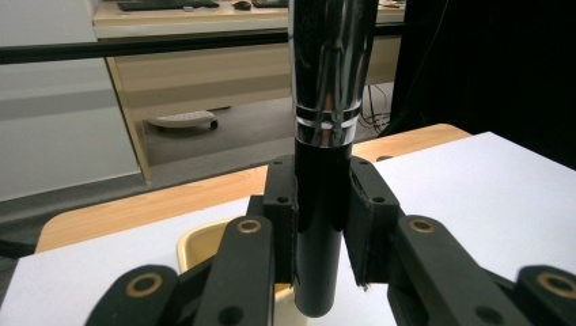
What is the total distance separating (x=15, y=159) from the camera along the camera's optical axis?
3.795ft

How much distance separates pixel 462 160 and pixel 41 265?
24.56 inches

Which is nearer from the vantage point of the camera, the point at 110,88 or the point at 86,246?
the point at 86,246

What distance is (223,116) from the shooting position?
81.86 inches

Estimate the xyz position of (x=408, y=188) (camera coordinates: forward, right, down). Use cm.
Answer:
(45.2, 18.4, 3.8)

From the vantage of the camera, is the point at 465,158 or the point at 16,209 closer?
the point at 465,158

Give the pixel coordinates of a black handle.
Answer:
(319, 231)

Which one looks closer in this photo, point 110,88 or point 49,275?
point 49,275

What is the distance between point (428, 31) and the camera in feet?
4.361

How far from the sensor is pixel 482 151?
54.8cm

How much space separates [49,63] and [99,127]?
0.917 ft

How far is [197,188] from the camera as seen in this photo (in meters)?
0.474

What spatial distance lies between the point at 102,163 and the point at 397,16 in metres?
1.528

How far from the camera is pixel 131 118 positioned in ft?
4.195

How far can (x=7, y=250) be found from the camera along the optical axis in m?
1.038

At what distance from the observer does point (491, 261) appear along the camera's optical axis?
33.8cm

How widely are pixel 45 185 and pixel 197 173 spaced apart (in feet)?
2.078

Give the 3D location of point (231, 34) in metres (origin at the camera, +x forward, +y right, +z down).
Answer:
(0.997, -0.193, -0.436)
